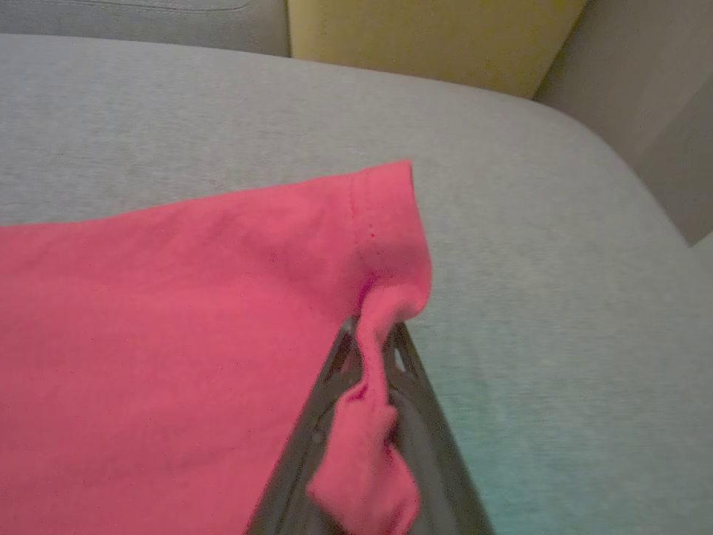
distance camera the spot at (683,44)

approx. 32 centimeters

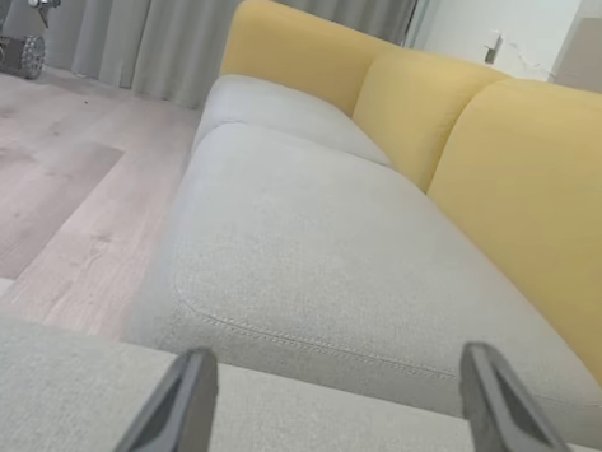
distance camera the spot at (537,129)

approx. 120 centimeters

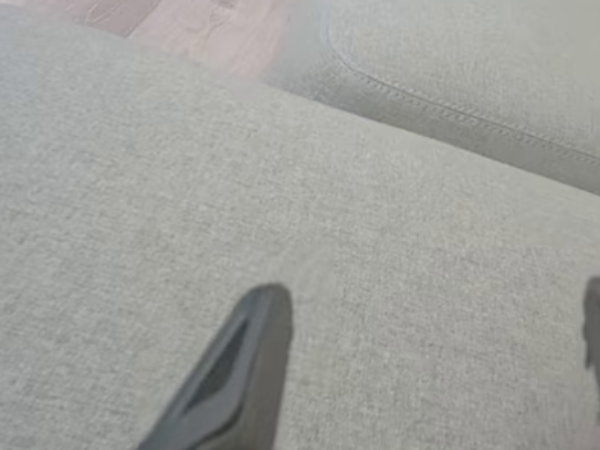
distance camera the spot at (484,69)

approx. 62 centimeters

